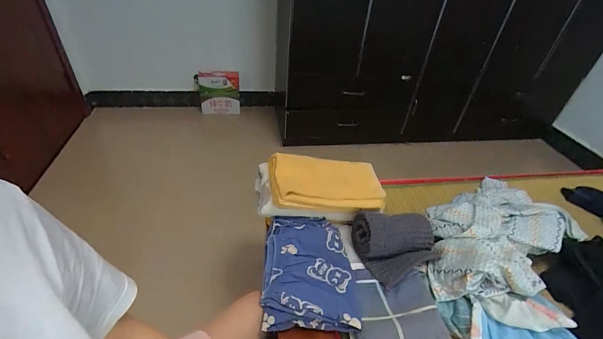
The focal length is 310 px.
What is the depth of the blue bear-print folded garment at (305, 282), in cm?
71.6
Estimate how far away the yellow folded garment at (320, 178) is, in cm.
82.1
